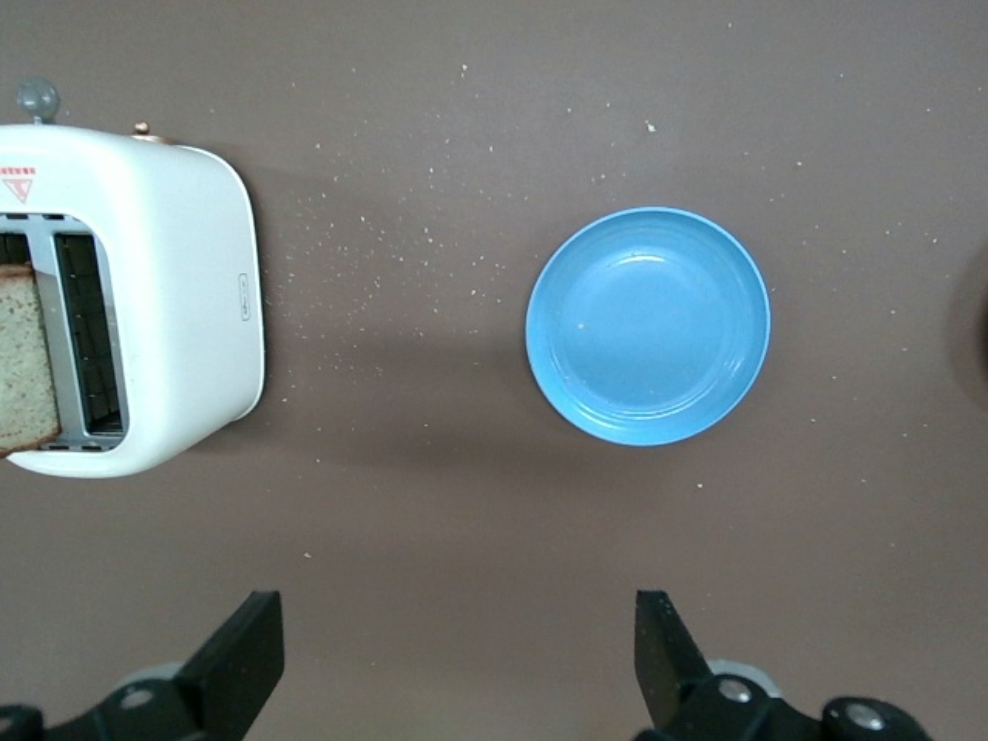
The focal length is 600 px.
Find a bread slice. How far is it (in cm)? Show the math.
Location: (28, 412)
Opposite edges: (30, 267), (30, 448)
Size in pixels = 448 − 267 = 181 px
Real size ≈ 11.1 cm
Distance = focal length × real size / size in pixels = 600 × 11.1 / 181 = 36.8 cm
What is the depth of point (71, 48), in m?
0.479
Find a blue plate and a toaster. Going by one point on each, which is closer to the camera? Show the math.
Blue plate: at (646, 324), depth ≈ 50.5 cm
Toaster: at (131, 227), depth ≈ 35.4 cm
Compare the depths: 35.4 < 50.5
Closer: toaster
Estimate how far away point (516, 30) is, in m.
0.462
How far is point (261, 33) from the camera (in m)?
0.470
